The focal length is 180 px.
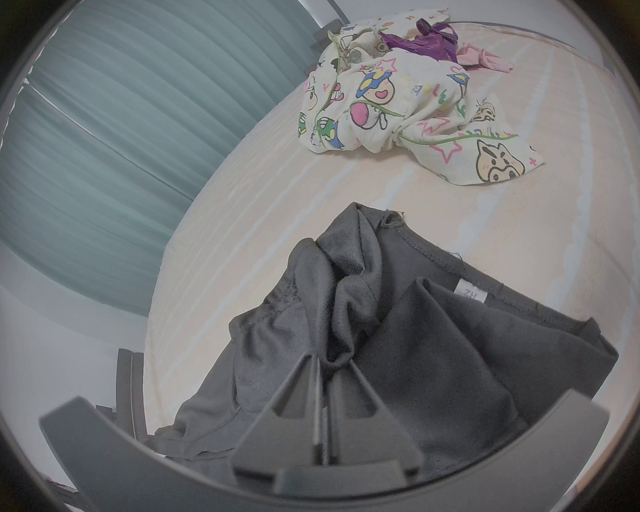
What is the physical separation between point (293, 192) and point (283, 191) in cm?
2.5

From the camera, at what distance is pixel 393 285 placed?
117mm

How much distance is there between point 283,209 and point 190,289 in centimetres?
29.6

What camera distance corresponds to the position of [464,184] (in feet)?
0.379

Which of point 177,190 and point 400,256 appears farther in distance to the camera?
point 177,190

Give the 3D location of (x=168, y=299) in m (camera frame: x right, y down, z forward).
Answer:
(-0.488, 0.138, 0.449)

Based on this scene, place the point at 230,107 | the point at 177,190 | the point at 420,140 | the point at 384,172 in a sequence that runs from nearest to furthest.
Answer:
the point at 420,140 → the point at 384,172 → the point at 230,107 → the point at 177,190

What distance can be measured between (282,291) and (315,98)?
0.266 meters

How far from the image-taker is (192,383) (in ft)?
0.672

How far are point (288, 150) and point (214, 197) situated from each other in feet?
1.217

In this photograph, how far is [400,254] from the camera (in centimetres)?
12.5

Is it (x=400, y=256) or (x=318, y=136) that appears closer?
(x=400, y=256)

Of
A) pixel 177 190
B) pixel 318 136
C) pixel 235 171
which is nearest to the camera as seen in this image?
pixel 318 136

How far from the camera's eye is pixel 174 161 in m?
0.974

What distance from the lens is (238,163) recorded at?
56.3 centimetres

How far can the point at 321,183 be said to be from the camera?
0.722ft

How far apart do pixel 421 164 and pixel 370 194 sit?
2.34 inches

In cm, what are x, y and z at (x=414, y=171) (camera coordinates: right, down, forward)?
(9.1, -8.1, 14.9)

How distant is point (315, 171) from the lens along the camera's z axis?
24.1cm

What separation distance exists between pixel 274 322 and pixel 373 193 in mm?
158

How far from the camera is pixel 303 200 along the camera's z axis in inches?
8.98

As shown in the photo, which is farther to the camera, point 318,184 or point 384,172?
point 318,184

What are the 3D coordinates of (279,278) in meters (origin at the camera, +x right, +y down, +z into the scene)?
(-0.045, 0.024, 0.191)
